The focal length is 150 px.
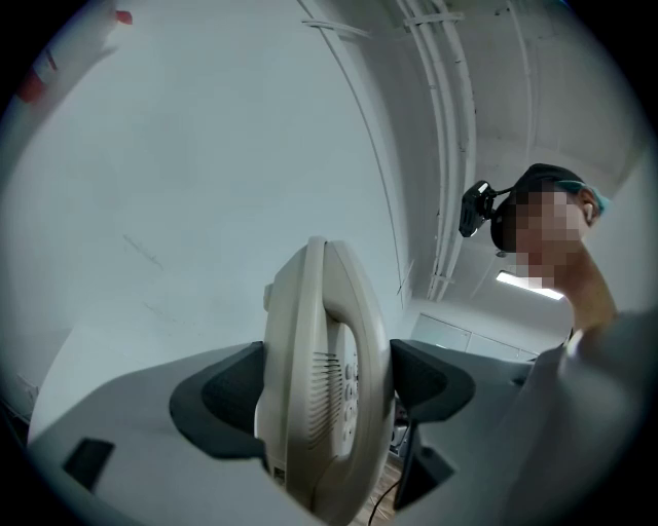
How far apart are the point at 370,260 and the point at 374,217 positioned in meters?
0.303

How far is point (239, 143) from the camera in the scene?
1.100 ft

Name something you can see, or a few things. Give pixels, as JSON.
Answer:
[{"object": "telephone", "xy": [324, 381]}]

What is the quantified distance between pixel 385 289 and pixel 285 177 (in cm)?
135.7

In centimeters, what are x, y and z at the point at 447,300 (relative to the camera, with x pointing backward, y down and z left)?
(-263.6, 74.3, -241.2)

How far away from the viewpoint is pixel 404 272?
196.6 cm

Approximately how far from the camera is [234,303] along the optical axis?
1.467ft

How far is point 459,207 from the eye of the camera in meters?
1.254

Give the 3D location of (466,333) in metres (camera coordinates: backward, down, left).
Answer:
(-2.161, 1.289, -2.551)

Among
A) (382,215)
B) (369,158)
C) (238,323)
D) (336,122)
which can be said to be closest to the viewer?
(238,323)

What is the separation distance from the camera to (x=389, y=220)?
119.3 cm

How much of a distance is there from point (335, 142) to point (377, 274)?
3.271ft

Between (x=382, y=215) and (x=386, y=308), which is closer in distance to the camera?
(x=382, y=215)

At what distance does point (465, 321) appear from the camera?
2282 mm

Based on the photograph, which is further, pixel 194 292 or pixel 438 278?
pixel 438 278

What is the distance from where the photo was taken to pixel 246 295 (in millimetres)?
472

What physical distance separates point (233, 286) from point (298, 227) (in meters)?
0.305

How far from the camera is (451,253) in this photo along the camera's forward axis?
5.734ft
